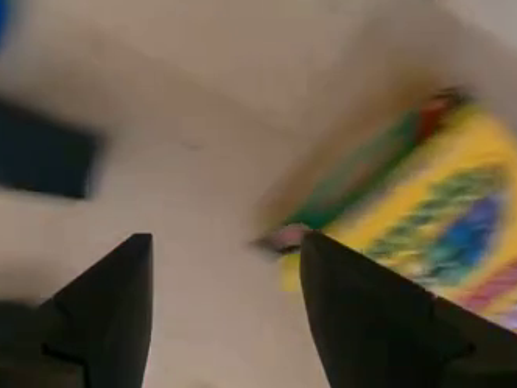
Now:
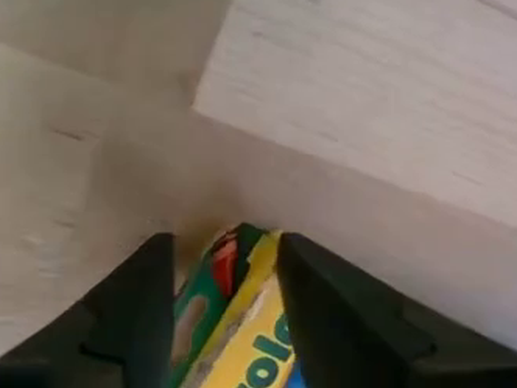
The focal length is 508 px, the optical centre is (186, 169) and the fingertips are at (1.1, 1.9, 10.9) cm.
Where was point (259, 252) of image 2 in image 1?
[457, 117]
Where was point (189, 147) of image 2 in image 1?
[428, 32]
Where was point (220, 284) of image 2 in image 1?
[419, 131]
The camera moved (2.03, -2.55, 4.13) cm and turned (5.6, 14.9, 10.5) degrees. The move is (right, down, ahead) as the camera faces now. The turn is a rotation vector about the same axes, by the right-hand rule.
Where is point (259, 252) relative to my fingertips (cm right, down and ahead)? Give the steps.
Match in image 1: (457, 117)
Lens distortion: small
With the camera's turn undone = (457, 117) rotated by (-5.6, -14.9, -10.5) degrees = (296, 137)
Disparity in y = 137 - 252 = -115 px
Pixels from centre = 137 - 169 = -32 px
Depth = (focal length * move down - pixels from centre * move ahead) / disparity = (508 * (-2.55) - (-32) * 4.13) / (-115) = (-1295.4 - (-132.16)) / (-115) = -1163.24 / (-115) = 10.1 cm
Right of the camera = (x - centre x) * depth / focal length = (259 - 186) * 10.1 / 508 = 1.5 cm
Down from the camera = (y - centre y) * depth / focal length = (252 - 169) * 10.1 / 508 = 1.7 cm
Offset = (right, down, depth) - fingertips = (1.5, 1.7, 10.1) - (1.1, 1.9, 10.9) = (0.4, -0.2, -0.8) cm
Is that point where the fingertips would close? yes
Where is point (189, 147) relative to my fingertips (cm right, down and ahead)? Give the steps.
Match in image 1: (428, 32)
Lens distortion: small
With the camera's turn undone = (428, 32) rotated by (-5.6, -14.9, -10.5) degrees = (257, 66)
Disparity in y = 66 - 147 = -81 px
Pixels from centre = 66 - 169 = -103 px
Depth = (focal length * move down - pixels from centre * move ahead) / disparity = (508 * (-2.55) - (-103) * 4.13) / (-81) = (-1295.4 - (-425.39)) / (-81) = -870.01 / (-81) = 10.7 cm
Right of the camera = (x - centre x) * depth / focal length = (189 - 186) * 10.7 / 508 = 0.1 cm
Down from the camera = (y - centre y) * depth / focal length = (147 - 169) * 10.7 / 508 = -0.5 cm
Offset = (right, down, depth) - fingertips = (0.1, -0.5, 10.7) - (1.1, 1.9, 10.9) = (-1.0, -2.4, -0.2) cm
Is that point where the fingertips would close? no
